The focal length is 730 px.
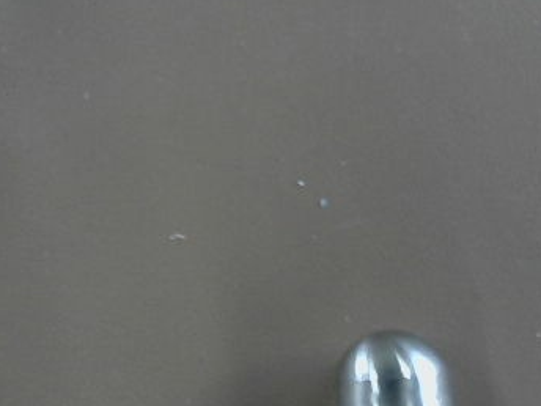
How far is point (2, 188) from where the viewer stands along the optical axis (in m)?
0.180

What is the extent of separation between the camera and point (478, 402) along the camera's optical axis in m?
0.162

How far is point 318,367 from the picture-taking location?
16.7 centimetres

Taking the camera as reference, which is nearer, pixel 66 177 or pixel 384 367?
pixel 384 367

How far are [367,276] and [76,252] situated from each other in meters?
0.069

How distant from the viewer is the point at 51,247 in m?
0.177

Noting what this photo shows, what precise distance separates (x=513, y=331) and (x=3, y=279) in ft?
0.391

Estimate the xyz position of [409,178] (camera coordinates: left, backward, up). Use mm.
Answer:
(-32, -168, 6)

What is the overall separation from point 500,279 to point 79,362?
0.099m

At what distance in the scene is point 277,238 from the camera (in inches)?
6.71

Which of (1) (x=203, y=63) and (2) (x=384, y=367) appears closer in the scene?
(2) (x=384, y=367)

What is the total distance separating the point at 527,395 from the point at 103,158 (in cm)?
11.2

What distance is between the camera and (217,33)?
0.177 metres

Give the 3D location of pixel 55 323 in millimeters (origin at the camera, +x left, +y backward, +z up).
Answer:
(50, -175, -28)

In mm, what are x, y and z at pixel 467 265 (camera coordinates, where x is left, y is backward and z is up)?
(-45, -165, -14)

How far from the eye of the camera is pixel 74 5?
182mm

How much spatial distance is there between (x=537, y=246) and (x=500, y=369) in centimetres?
2.9

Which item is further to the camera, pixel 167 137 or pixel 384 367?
pixel 167 137

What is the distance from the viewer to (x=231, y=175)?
173 mm

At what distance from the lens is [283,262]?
170 mm

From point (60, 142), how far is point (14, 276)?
34 mm
